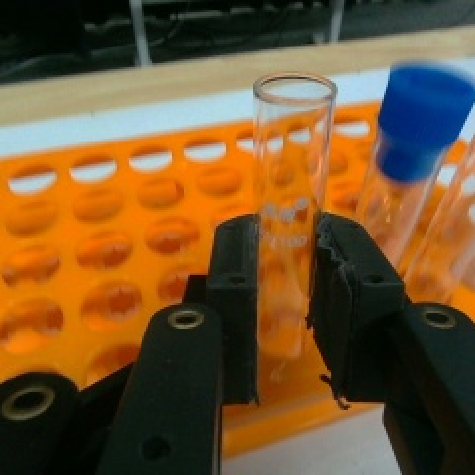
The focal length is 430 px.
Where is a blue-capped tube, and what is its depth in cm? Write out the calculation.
Pixel: (430, 95)
Edge pixels: (368, 232), (441, 68)
Apparent size = √((441 − 368)² + (232 − 68)²) = 180 px
True size ≈ 3.4 cm
Distance from the camera = focal length × true size ÷ apparent size = 430 × 3.4 ÷ 180 = 8.1 cm
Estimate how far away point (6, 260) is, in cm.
13.7
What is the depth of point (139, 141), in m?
0.181
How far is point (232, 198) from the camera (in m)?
0.159
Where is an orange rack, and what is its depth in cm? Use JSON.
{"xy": [8, 262], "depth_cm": 13.8}
